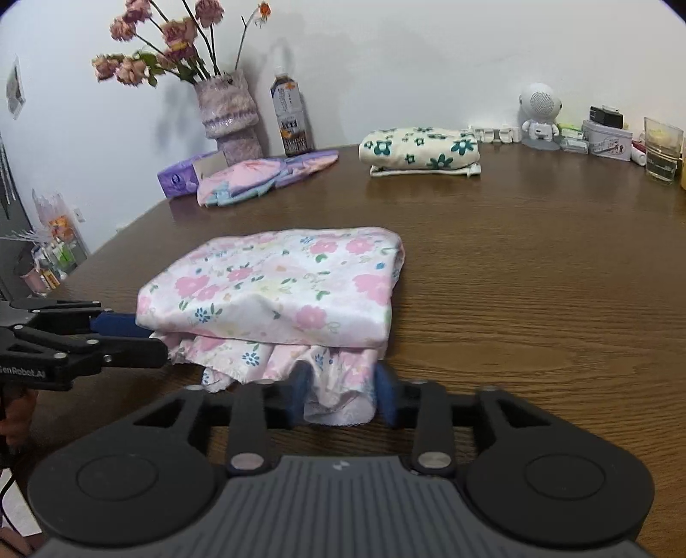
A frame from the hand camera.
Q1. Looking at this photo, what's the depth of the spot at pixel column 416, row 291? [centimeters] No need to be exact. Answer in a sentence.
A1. The spot at pixel column 416, row 291 sits 23 centimeters from the camera.

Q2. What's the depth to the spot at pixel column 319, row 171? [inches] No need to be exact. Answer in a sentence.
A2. The camera is separated from the spot at pixel column 319, row 171 by 21 inches.

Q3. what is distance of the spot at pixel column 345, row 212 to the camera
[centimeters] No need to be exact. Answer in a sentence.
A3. In this image, the depth of the spot at pixel column 345, row 212 is roughly 37 centimeters.

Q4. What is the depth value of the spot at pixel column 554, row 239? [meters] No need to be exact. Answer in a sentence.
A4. Looking through the camera, the spot at pixel column 554, row 239 is about 0.25 meters away.

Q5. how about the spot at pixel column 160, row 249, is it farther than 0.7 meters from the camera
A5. nope

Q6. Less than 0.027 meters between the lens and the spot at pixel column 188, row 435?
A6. nope

